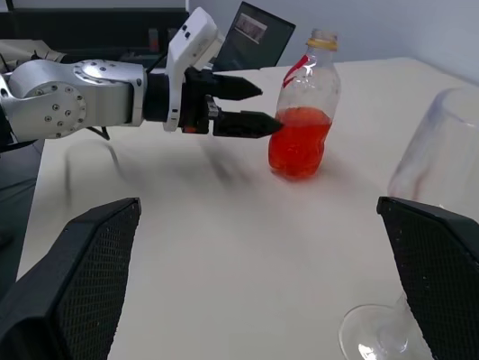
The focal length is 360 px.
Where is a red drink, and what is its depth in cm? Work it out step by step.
Position in the image: (297, 145)
Edges: (272, 135), (323, 148)
Apparent size = √((323 − 272)² + (148 − 135)²) = 53 px
Physical size ≈ 5.7 cm
Depth = focal length × physical size / apparent size = 360 × 5.7 / 53 = 38.7 cm
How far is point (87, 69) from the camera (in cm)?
33.2
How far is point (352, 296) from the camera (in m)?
0.265
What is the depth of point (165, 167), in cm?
39.5
